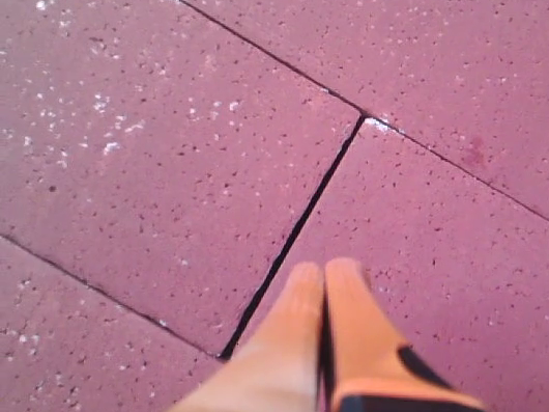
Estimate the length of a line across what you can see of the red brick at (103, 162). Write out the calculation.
True span ~ 11.8 cm
Opposite edges: (49, 258), (190, 12)
Span in the image = sqrt((190 - 49)**2 + (258 - 12)**2) = 284 px
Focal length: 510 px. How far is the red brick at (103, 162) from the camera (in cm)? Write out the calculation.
Depth = focal length * true span / span in the image = 510 * 11.8 / 284 = 21.2 cm
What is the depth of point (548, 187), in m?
0.231
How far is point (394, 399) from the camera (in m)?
0.067
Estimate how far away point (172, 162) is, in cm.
21.6
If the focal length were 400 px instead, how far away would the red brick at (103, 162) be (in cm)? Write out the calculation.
Depth = focal length * true span / span in the image = 400 * 11.8 / 284 = 16.6 cm
